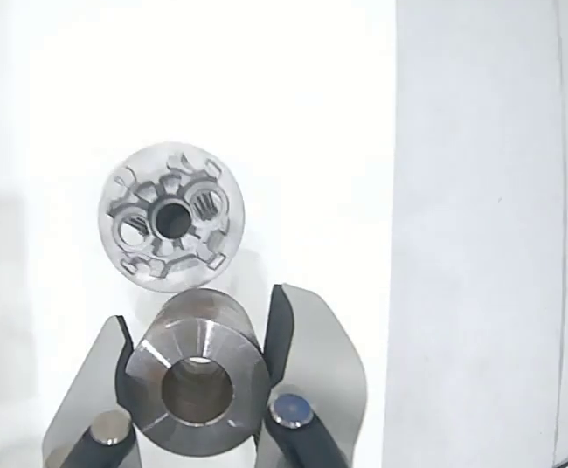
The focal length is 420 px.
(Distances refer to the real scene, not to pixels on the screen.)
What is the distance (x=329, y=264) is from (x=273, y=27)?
125 millimetres

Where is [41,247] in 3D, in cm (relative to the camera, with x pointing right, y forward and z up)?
(-13.0, 21.1, -0.7)

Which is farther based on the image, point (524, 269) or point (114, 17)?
point (524, 269)

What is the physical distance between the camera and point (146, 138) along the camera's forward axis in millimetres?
220

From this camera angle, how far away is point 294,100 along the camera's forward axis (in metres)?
0.229

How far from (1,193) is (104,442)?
19.1 cm

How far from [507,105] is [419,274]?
1.111 ft

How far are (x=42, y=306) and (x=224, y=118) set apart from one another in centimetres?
13.9

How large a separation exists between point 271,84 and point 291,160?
0.132 feet

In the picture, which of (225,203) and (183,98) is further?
(183,98)

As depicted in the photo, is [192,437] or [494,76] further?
[494,76]

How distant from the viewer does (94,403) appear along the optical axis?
3.41 inches

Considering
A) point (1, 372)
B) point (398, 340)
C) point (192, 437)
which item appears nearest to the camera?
point (192, 437)

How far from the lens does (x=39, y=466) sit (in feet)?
0.665

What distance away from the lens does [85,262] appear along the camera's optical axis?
8.39 inches

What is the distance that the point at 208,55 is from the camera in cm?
22.6

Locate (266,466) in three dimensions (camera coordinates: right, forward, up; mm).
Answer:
(-3, 80, -47)

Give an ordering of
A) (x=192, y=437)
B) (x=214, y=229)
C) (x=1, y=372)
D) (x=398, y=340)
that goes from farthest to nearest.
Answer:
(x=398, y=340) > (x=1, y=372) > (x=214, y=229) > (x=192, y=437)

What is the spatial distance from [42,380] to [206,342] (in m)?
0.165

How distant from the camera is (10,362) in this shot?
20.5cm

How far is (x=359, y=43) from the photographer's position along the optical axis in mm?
234

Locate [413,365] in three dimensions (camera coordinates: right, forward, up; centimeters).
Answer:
(22.5, 75.5, -23.5)

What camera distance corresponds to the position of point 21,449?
202 mm
